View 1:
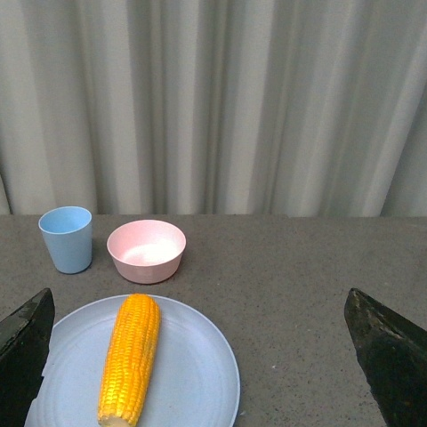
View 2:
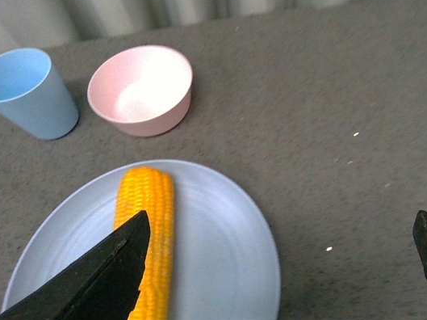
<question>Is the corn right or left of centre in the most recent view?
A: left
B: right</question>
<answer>A</answer>
